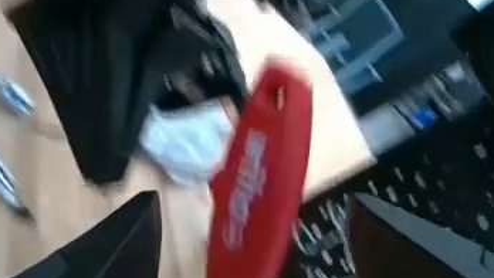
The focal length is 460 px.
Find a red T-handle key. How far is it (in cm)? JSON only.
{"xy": [259, 180], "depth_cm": 13.0}
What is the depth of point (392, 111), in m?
3.21
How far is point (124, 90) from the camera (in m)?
0.16
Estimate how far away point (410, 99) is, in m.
3.15
